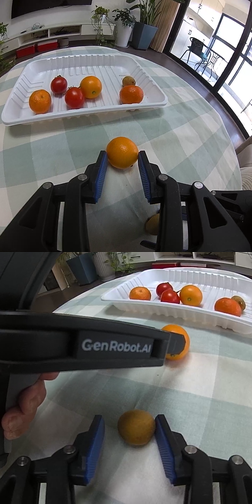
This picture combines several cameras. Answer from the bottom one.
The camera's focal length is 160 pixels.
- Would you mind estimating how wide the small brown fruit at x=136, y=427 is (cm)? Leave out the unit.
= 2.7
